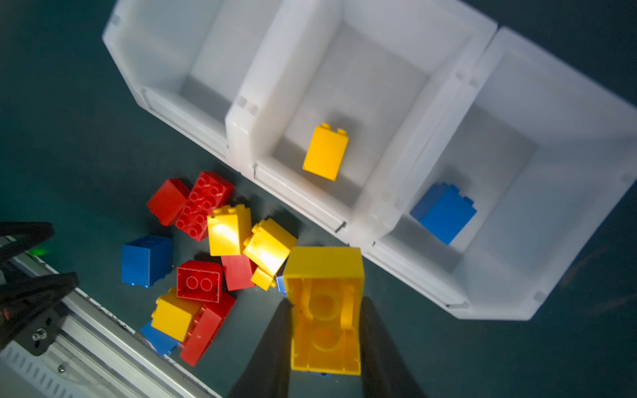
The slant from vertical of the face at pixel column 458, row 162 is 90 degrees.
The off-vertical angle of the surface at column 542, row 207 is 2 degrees.
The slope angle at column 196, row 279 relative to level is 1 degree.
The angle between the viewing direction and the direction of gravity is 10 degrees.
